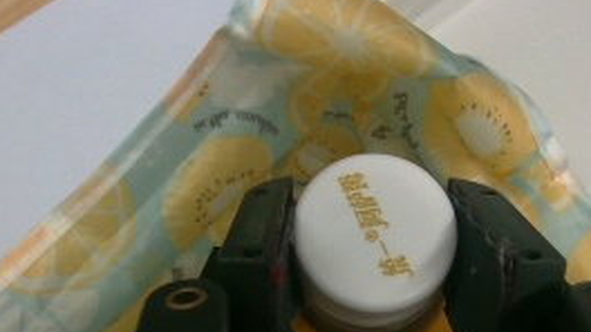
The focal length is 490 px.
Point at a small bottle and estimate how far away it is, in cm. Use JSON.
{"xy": [374, 220], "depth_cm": 9.5}
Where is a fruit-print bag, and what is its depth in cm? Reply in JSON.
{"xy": [319, 84], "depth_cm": 16.3}
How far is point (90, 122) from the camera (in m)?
0.286
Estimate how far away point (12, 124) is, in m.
0.287
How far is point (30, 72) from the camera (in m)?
0.298
